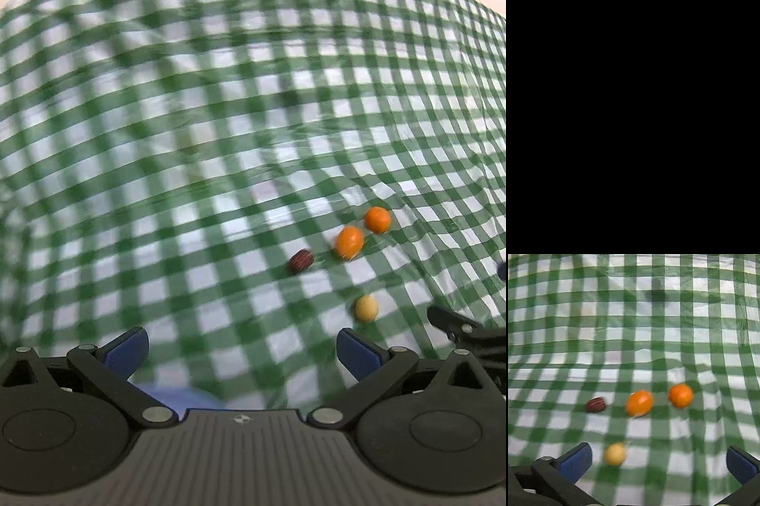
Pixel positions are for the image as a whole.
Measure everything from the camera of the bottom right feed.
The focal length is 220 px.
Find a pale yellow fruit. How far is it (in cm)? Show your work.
Pixel: (615, 454)
Edge pixels: (613, 465), (617, 442)
Size in pixels = sqrt((617 - 613)**2 + (465 - 442)**2) = 23 px
Actual size ~ 2.8 cm
Depth = focal length * actual size / size in pixels = 220 * 2.8 / 23 = 26.8 cm
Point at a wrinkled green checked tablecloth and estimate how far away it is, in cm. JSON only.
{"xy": [691, 316], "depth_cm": 43.9}
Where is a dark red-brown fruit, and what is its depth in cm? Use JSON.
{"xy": [596, 404], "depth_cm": 31.1}
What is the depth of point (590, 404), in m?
0.311
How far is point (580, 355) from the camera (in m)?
0.425
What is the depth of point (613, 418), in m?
0.310
